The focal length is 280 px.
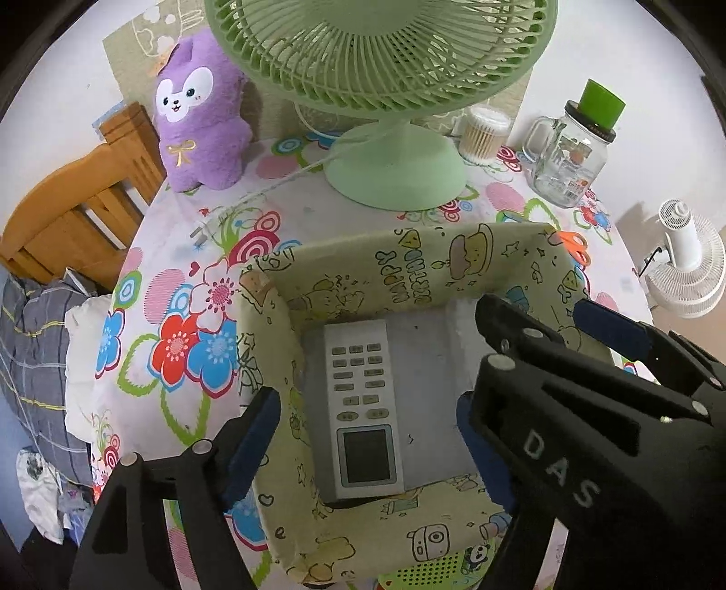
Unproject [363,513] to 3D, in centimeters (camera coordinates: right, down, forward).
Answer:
(-0.2, 11.2, 13.2)

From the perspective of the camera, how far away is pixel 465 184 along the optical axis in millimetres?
292

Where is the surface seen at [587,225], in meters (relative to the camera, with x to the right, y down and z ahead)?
(0.311, -0.129, 0.285)

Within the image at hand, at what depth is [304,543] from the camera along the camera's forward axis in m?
0.090

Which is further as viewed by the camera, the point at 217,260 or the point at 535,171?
the point at 535,171

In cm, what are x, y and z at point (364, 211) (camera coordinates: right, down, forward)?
(-0.2, -10.9, 27.3)

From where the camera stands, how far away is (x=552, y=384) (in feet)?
0.181

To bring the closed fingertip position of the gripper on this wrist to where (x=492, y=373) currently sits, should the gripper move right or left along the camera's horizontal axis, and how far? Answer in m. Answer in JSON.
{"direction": "right", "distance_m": 0.032}

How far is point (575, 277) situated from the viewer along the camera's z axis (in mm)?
135

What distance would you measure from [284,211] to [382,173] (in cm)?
11.3

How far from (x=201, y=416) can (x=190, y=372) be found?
1.59 inches

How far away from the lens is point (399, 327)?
211 millimetres

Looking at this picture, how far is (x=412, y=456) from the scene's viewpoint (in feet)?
0.590

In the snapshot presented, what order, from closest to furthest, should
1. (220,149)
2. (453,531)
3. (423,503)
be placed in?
(453,531) → (423,503) → (220,149)

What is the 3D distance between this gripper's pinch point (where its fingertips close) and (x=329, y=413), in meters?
0.054

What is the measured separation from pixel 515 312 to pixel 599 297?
0.256 m

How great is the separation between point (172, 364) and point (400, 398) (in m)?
0.202

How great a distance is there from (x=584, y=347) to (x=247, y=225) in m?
0.316

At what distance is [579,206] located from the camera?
30.0 centimetres

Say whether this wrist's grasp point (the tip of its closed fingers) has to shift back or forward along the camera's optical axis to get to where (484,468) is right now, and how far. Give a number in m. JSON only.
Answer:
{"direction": "back", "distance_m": 0.057}

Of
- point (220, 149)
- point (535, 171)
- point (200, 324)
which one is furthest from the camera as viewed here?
point (535, 171)

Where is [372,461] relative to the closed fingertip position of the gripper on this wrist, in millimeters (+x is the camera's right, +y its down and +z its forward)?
(4, 56, 29)

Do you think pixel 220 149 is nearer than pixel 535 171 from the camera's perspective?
Yes

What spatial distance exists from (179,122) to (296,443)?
0.340m

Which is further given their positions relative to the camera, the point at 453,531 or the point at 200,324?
the point at 200,324

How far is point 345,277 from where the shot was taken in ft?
0.503

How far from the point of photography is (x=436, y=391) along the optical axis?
19.8cm
